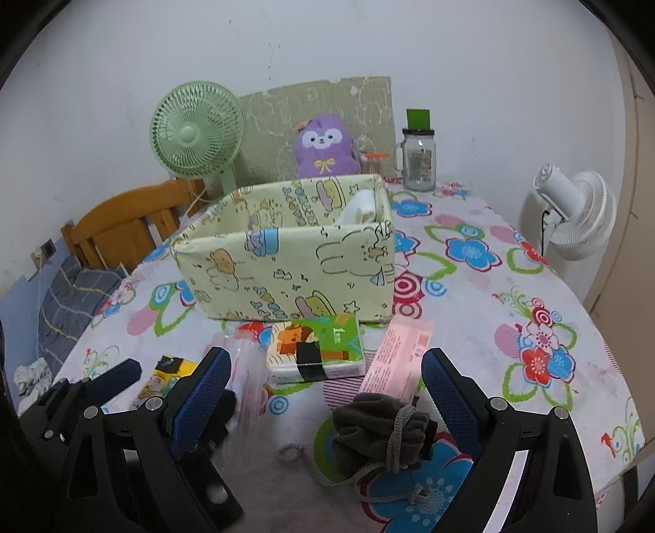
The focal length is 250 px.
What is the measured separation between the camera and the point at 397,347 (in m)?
0.19

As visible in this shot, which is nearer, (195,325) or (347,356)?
(347,356)

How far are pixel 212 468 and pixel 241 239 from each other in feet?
0.51

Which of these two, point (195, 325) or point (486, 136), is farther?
point (486, 136)

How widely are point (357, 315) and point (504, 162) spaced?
27.87 inches

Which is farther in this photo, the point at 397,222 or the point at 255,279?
the point at 397,222

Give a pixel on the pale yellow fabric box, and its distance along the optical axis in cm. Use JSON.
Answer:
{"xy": [287, 263], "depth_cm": 19.1}

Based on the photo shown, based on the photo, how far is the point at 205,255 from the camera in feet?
0.63

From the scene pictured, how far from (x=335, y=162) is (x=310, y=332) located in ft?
1.39

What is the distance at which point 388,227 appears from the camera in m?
0.17

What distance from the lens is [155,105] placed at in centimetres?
49.3

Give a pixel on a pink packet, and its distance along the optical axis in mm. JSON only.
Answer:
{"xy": [399, 359], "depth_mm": 180}

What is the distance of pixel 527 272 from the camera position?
0.807 ft

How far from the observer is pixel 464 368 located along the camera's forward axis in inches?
6.74

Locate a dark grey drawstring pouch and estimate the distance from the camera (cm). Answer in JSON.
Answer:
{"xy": [379, 429], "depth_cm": 11.8}

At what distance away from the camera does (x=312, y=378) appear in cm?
17.6

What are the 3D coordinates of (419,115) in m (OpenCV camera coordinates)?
(0.194, -0.341, 0.412)

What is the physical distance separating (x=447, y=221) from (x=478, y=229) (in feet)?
0.18

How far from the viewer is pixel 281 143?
592 mm

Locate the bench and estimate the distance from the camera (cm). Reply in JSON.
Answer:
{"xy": [512, 287], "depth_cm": 23.1}

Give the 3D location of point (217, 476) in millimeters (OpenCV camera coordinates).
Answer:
(-41, 74, 68)
